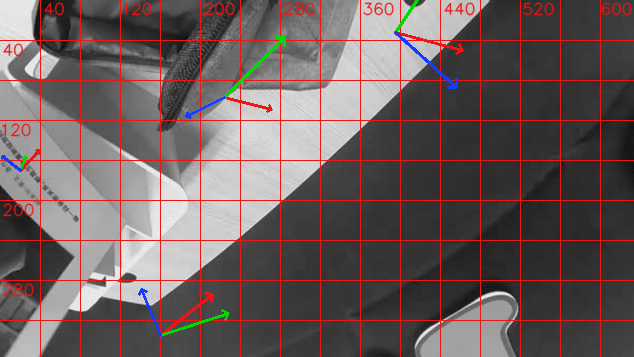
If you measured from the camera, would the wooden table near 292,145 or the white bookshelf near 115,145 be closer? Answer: the white bookshelf
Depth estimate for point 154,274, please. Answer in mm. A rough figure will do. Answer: 690 millimeters
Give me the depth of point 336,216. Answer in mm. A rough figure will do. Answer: 537 millimeters
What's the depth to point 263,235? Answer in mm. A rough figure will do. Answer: 634 millimeters
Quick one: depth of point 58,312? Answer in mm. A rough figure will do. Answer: 171 millimeters
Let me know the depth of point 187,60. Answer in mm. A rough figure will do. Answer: 110 millimeters
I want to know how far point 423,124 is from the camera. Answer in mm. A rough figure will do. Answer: 506 millimeters
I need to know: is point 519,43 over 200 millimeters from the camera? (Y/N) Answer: Y
